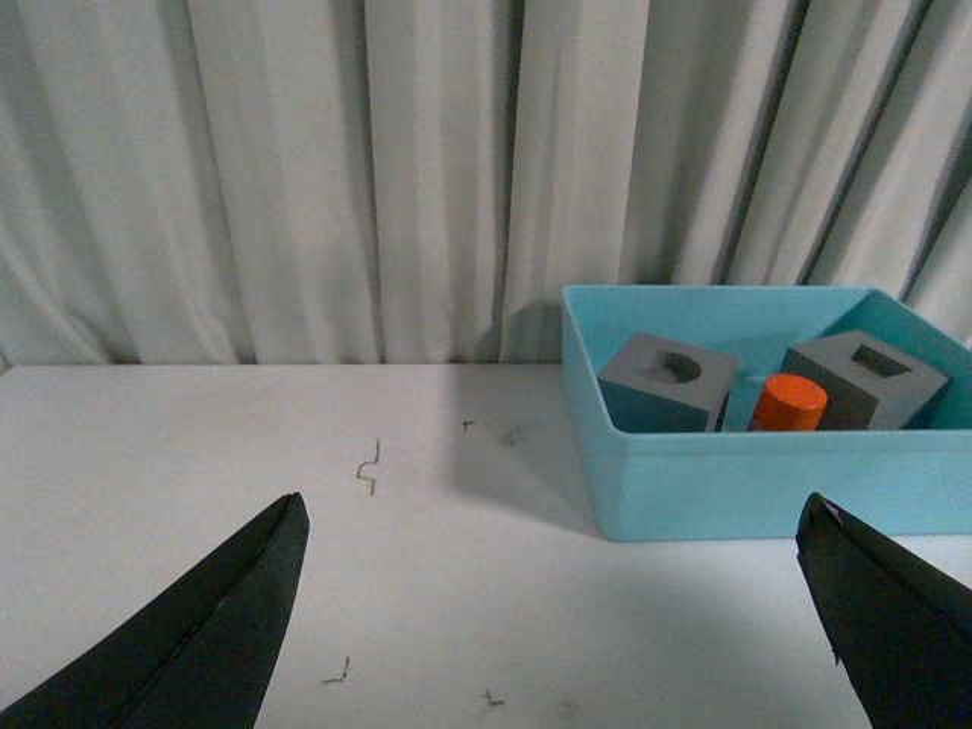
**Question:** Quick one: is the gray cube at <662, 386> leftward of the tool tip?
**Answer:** no

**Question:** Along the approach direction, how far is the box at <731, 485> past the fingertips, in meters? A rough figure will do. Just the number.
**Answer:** 0.24

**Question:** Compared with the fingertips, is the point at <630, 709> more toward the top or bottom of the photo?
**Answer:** bottom

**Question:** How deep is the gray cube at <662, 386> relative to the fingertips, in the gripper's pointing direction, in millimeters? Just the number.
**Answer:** 314

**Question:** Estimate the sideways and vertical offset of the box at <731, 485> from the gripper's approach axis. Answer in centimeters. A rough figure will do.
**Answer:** 16 to the right, 20 down

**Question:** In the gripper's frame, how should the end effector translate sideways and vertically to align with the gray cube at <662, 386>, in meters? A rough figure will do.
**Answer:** 0.13 to the right, 0.17 down

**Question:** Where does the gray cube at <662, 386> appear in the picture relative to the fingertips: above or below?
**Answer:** above

